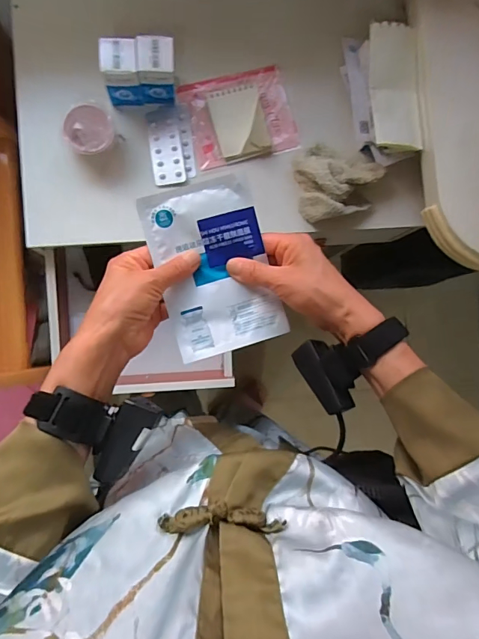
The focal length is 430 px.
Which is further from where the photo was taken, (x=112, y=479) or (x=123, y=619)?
(x=112, y=479)

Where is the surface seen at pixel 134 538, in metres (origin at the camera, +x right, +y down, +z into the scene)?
(-0.065, 0.135, 0.263)

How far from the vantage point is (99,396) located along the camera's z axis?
35.2 centimetres

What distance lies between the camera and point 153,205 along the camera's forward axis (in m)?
0.401

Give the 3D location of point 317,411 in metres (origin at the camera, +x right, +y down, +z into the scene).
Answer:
(0.233, 0.273, 1.274)

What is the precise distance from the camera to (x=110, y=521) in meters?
0.262

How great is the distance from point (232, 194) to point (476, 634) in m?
0.359

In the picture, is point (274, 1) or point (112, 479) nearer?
point (112, 479)

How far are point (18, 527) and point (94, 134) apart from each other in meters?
0.478

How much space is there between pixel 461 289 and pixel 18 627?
1.470 meters

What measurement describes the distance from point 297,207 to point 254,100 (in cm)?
16.1

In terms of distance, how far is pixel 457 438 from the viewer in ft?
1.097

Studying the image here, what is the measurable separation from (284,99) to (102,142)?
0.908ft

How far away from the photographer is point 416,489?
36.4 centimetres

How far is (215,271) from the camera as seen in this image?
0.417m

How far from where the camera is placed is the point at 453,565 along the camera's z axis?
243 mm

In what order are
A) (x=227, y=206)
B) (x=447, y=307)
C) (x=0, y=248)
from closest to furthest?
(x=227, y=206), (x=0, y=248), (x=447, y=307)

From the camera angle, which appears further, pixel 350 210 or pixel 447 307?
pixel 447 307

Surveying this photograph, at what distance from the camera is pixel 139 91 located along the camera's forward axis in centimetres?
58.2

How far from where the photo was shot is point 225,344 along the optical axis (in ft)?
1.354

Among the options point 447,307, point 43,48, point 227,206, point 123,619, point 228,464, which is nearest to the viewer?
point 123,619

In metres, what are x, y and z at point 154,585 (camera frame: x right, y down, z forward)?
(-0.049, 0.152, 0.245)

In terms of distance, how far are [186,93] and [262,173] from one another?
0.157 meters
